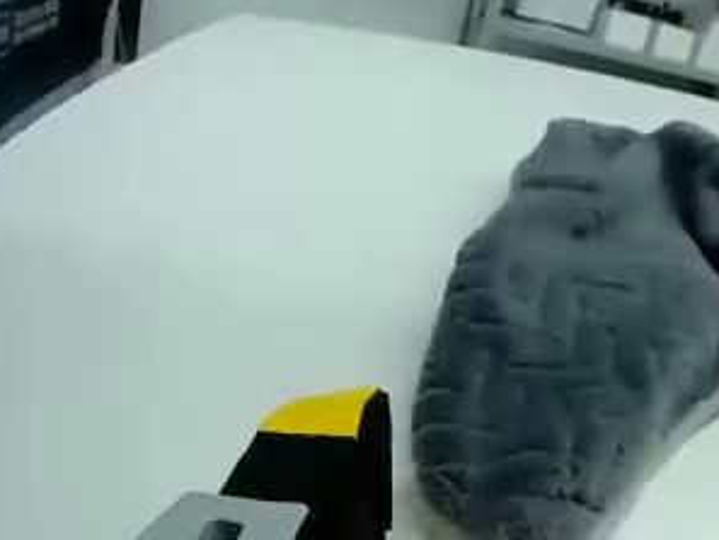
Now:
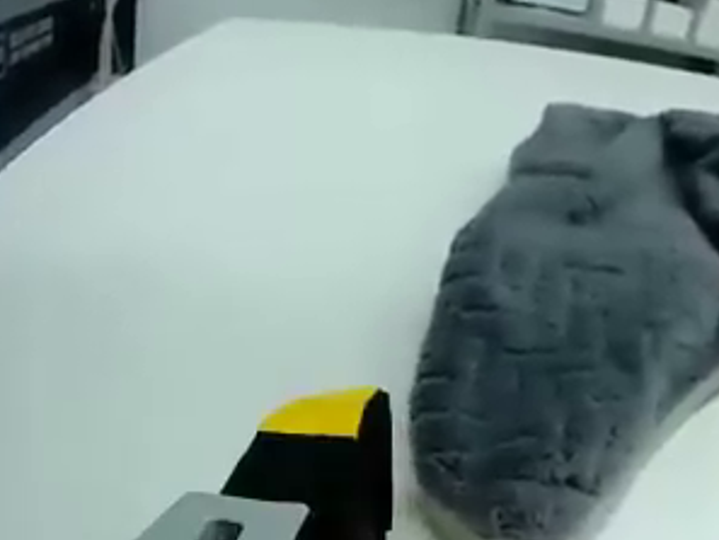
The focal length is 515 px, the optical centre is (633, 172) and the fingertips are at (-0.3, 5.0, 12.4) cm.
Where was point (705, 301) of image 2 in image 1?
[711, 321]
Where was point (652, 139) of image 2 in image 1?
[653, 155]
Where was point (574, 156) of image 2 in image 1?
[579, 170]
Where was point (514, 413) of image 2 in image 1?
[521, 427]
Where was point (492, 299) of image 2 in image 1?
[499, 311]
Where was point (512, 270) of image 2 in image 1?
[519, 282]
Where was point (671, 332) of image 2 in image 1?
[678, 351]
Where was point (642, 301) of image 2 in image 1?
[650, 319]
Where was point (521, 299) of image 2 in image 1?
[529, 312]
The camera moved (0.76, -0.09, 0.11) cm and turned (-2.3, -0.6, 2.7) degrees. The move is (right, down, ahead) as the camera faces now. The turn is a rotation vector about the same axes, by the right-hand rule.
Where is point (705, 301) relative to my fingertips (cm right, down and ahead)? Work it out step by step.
Match in image 1: (711, 321)
Lens distortion: small
With the camera's turn undone = (711, 321) rotated by (2.3, 0.6, -2.7) degrees = (722, 295)
Disparity in x = 722 - 705 = 17 px
Pixels from centre = 722 - 633 = 89 px
Depth = (focal length * move right - pixels from centre * move ahead) / disparity = (515 * 0.76 - 89 * 0.11) / 17 = (391.4 - 9.79) / 17 = 381.61 / 17 = 22.4 cm
Right of the camera ~ 3.2 cm
Down from the camera ~ 5.8 cm
Offset = (right, down, depth) - fingertips = (3.2, 5.8, 22.4) - (-0.3, 5.0, 12.4) = (3.5, 0.8, 10.0) cm
If I closed now, would that point be between the fingertips? no
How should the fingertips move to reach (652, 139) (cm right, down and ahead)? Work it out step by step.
Match in image 1: (653, 155)
Lens distortion: small
With the camera's turn undone = (653, 155) rotated by (2.3, 0.6, -2.7) degrees = (657, 133)
Disparity in y = 133 - 139 = -6 px, too small to triangulate
Depth by eye ~ 37.7 cm
Right of the camera = (x - centre x) * depth / focal length = (652 - 633) * 37.7 / 515 = 1.4 cm
Down from the camera = (y - centre y) * depth / focal length = (139 - 172) * 37.7 / 515 = -2.4 cm
Offset = (right, down, depth) - fingertips = (1.4, -2.4, 37.7) - (-0.3, 5.0, 12.4) = (1.7, -7.4, 25.3) cm
If I closed now, would that point be between the fingertips? no
